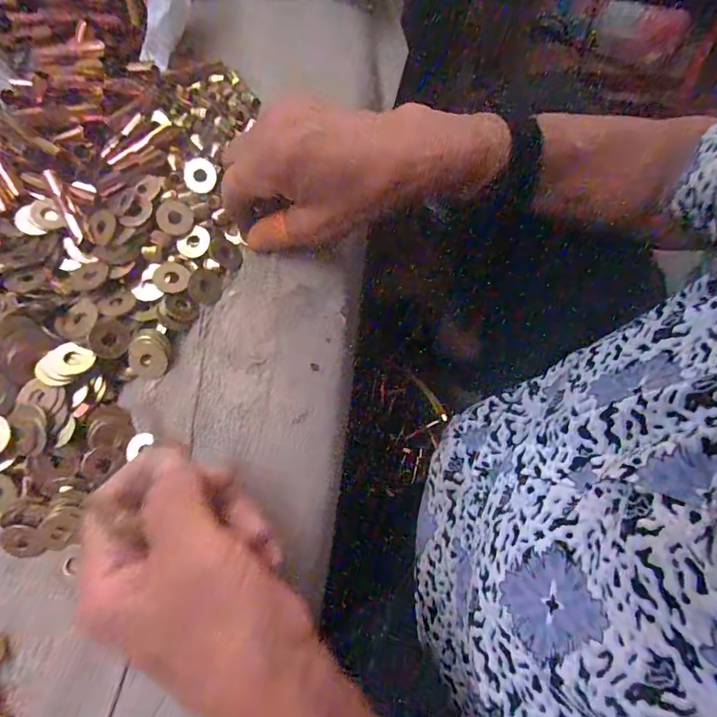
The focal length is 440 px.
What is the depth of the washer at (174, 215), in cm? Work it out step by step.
Opposite edges: (155, 217), (194, 217)
Actual span ~ 2.4 cm
Span in pixels = 194 - 155 = 39 px
Depth = focal length * actual span / span in pixels = 440 * 2.4 / 39 = 27.1 cm
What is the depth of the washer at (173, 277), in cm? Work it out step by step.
Opposite edges: (152, 277), (189, 277)
Actual span ~ 2.3 cm
Span in pixels = 189 - 152 = 37 px
Depth = focal length * actual span / span in pixels = 440 * 2.3 / 37 = 27.4 cm
